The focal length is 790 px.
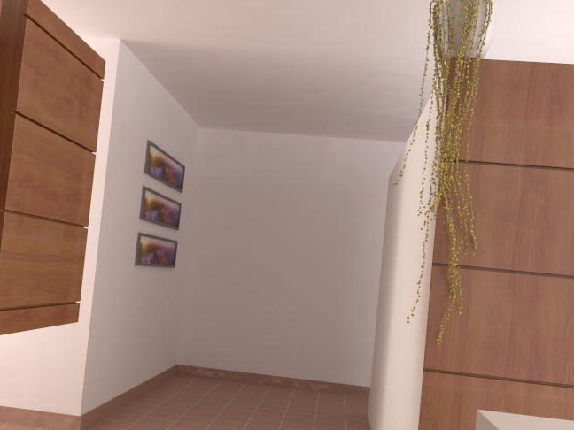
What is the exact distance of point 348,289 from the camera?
7.73 metres

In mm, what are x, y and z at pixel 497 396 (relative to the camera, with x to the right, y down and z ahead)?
(778, 677, 2979)

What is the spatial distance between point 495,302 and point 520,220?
0.32 m

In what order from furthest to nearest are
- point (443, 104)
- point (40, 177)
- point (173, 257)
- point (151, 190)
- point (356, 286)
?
point (356, 286)
point (173, 257)
point (151, 190)
point (443, 104)
point (40, 177)

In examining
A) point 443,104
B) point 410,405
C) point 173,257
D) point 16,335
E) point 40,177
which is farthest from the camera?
point 173,257

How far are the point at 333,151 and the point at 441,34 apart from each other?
15.5ft

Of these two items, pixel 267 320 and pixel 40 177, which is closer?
pixel 40 177

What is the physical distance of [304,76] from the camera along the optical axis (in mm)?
5559

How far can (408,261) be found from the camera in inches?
161

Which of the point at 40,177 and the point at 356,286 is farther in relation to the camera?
the point at 356,286

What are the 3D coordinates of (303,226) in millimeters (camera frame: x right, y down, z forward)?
(158, 119, 7806)

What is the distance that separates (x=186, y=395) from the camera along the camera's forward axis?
6.55 meters

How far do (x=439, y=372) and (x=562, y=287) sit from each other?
55 cm

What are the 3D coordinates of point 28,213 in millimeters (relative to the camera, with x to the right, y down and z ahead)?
(-945, -5, 2813)

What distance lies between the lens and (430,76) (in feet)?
17.4

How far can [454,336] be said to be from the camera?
3.01 metres

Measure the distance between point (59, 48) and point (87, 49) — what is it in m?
0.32

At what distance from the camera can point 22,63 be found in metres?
2.65

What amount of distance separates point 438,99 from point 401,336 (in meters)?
1.33

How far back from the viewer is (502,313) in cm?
300

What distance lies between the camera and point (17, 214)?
2757mm

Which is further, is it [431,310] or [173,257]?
[173,257]

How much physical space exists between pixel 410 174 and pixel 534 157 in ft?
4.78
